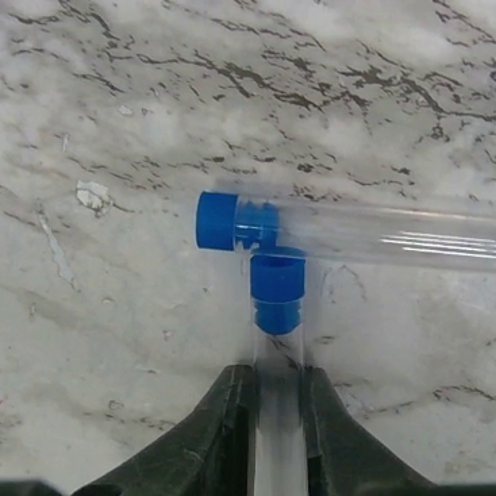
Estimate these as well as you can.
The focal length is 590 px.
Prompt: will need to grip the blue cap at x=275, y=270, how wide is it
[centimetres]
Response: 1.2 cm

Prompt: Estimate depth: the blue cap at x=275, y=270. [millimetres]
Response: 130 mm

